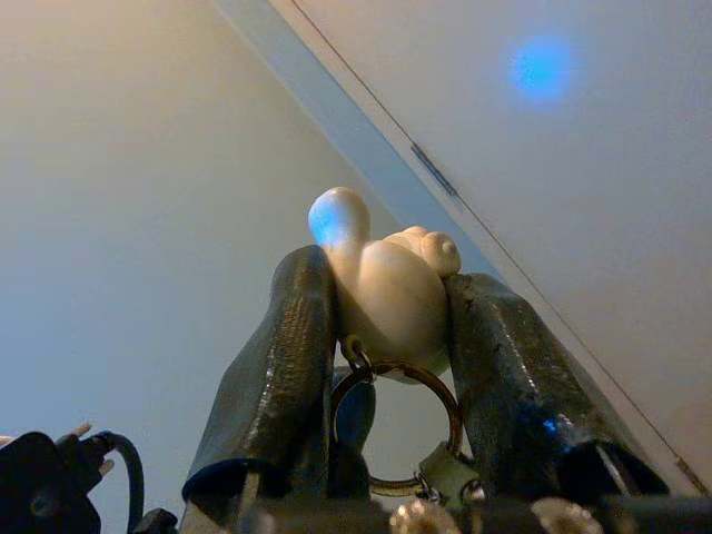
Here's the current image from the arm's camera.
Distance from camera: which is greater, the small white figurine charm at (389, 293) or point (294, 65)? -> point (294, 65)
Which is further off, point (543, 27) or point (563, 248)? -> point (563, 248)
which of point (645, 250) and point (371, 350) does the camera see from farther away -> point (645, 250)
the depth at point (633, 151) in centimetres? Digits only. -> 59.1
What is the Euclidean distance between point (294, 65) and the small white figurine charm at (389, 293) in centimetres? Digits only. -> 83.6
What is the depth value of point (307, 363) in centimetres? Digits only. -> 6.2
